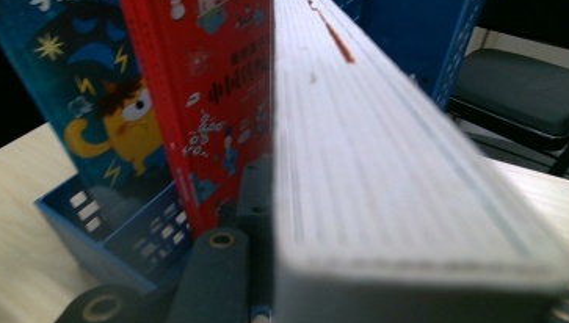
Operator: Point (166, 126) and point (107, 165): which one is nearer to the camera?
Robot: point (166, 126)
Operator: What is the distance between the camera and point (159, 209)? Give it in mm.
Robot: 274mm
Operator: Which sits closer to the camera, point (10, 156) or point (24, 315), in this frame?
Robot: point (24, 315)
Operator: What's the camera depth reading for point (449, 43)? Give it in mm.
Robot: 281mm
